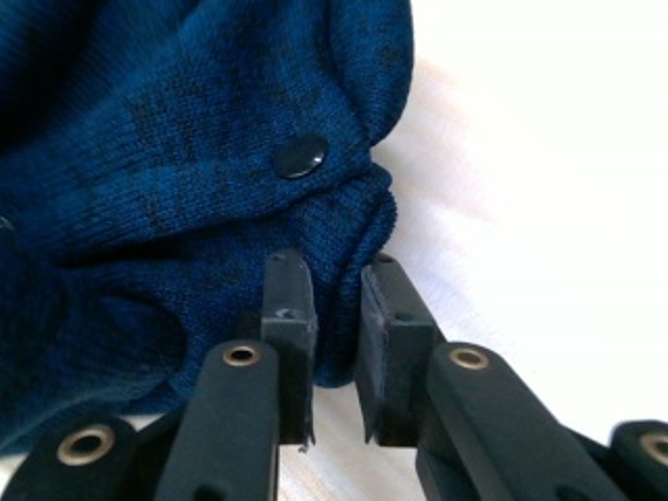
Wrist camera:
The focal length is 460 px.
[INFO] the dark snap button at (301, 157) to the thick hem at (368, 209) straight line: 1.8 centimetres
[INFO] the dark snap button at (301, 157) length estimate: 1.2 centimetres
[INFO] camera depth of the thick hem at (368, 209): 9.6 centimetres
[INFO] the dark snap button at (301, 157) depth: 9.5 centimetres
